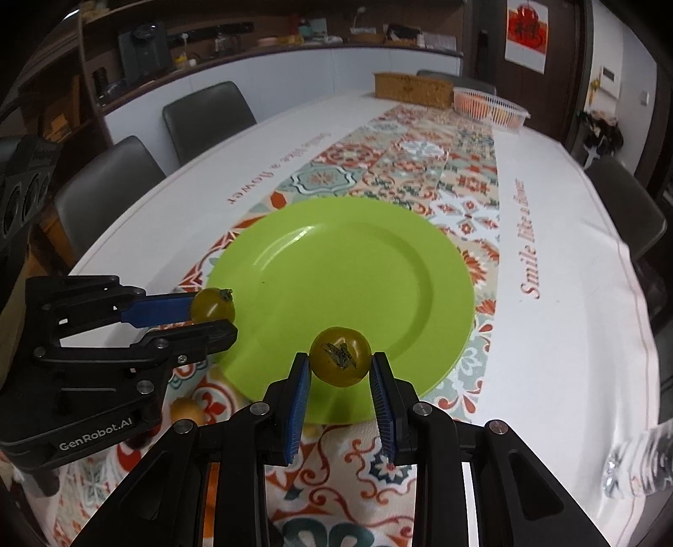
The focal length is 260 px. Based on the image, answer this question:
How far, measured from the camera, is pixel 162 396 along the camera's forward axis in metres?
0.07

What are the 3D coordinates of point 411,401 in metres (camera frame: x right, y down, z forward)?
(0.025, 0.040, 0.085)

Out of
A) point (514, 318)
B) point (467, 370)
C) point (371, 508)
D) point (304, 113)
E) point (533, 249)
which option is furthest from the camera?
point (304, 113)

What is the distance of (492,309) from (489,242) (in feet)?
0.30

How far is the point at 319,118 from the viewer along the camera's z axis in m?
0.55

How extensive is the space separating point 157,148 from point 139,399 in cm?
103.5

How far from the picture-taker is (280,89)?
107.0 cm

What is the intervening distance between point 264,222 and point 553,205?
1.429 ft

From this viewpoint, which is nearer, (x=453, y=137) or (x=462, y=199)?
(x=462, y=199)

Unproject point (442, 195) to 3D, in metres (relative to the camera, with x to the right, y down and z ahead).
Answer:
(0.131, -0.122, 0.301)

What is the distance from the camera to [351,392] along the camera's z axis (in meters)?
0.15

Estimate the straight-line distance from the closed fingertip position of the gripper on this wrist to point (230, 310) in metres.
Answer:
0.07

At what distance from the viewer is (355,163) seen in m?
0.36

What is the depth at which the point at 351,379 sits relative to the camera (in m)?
0.11

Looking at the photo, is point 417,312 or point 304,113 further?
point 304,113

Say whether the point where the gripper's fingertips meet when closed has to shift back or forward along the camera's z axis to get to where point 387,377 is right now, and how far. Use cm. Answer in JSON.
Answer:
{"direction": "back", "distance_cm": 3.0}

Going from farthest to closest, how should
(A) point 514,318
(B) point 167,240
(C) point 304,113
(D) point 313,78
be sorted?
(D) point 313,78, (C) point 304,113, (B) point 167,240, (A) point 514,318

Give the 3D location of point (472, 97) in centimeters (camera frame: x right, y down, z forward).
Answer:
(38.8, -56.3, 53.1)

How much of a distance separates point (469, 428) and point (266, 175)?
39.1 centimetres

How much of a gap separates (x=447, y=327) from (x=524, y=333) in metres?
0.09

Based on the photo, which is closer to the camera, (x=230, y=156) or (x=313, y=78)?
(x=230, y=156)

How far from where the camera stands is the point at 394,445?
68 mm

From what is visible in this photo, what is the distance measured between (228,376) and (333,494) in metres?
0.10

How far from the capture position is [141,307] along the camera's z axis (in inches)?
4.54

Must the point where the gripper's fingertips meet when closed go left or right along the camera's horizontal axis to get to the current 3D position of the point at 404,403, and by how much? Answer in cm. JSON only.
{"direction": "right", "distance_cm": 2.1}

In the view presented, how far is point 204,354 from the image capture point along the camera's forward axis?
0.11m

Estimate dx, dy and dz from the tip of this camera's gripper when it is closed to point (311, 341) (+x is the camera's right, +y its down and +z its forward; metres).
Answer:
(-0.022, 0.000, 0.055)
